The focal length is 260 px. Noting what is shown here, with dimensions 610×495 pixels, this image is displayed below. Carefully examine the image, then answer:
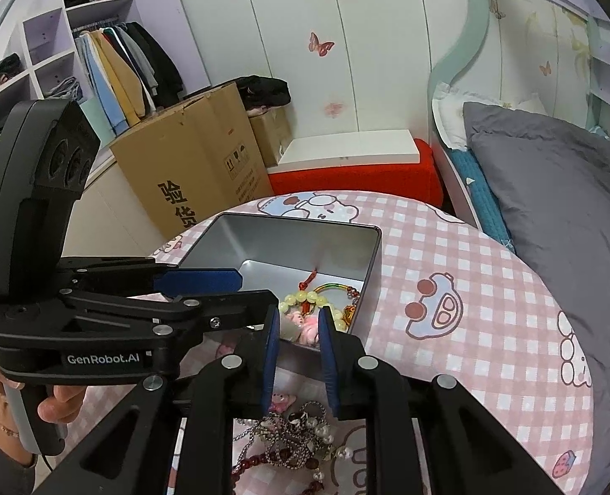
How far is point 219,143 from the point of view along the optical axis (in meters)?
0.747

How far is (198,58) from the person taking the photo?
992 millimetres

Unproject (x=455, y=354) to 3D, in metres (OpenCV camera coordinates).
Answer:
(0.111, 0.078, 0.155)

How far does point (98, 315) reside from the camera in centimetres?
6.6

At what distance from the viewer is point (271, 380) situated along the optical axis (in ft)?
0.250

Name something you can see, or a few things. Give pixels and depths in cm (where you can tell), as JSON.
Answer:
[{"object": "cardboard box", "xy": [189, 169], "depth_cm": 74.6}, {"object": "open silver tin", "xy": [231, 236], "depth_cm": 23.8}, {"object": "pale green bead bracelet", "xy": [298, 298]}, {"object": "round pink checked table", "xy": [486, 312], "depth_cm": 16.9}]

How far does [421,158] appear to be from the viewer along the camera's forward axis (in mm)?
1011

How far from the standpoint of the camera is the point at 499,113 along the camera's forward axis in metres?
0.725

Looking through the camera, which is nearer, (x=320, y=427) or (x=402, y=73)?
(x=320, y=427)

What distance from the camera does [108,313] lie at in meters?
0.077

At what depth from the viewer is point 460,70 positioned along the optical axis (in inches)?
32.88

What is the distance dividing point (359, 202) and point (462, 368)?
8.15 inches

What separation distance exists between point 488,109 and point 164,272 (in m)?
1.183

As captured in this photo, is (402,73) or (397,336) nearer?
(397,336)

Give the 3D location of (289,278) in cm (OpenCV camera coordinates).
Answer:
(-1.4, 2.8, 23.9)

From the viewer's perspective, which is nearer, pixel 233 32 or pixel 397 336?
pixel 397 336

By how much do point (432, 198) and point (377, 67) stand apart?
0.668m
